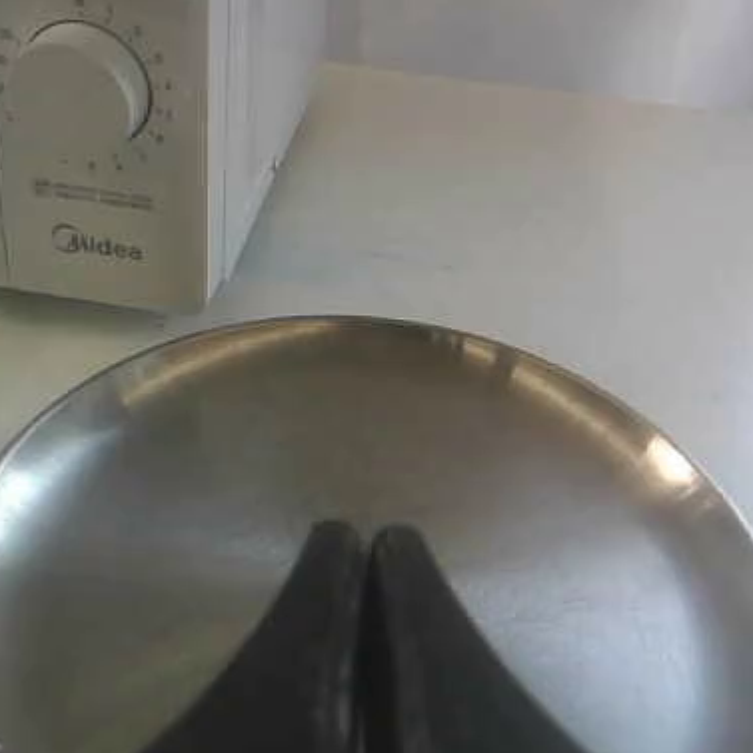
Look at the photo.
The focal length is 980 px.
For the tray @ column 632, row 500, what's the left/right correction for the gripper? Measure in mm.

95 millimeters right

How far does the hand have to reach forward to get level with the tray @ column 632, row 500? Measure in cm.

20.8 centimeters

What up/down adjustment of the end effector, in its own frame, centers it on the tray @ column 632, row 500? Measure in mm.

104 millimeters down

